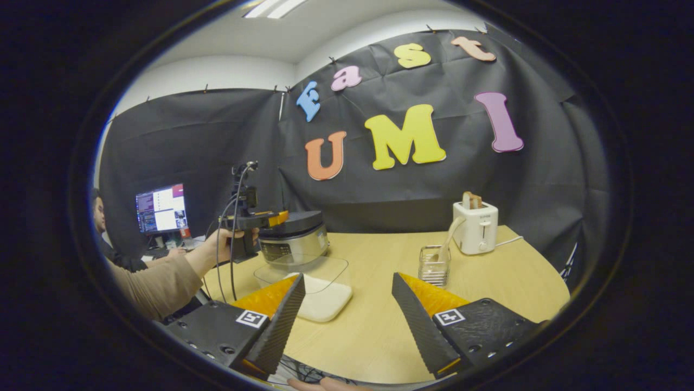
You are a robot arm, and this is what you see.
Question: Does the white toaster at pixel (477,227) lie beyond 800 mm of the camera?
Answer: No.

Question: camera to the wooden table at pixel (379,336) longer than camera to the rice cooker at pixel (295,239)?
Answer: No.

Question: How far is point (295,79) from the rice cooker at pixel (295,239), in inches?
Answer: ~61.8 in.

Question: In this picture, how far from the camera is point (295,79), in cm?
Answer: ~113.2 cm.

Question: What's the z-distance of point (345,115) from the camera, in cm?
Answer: ~88.4 cm.

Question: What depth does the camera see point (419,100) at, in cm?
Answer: ~64.0 cm.

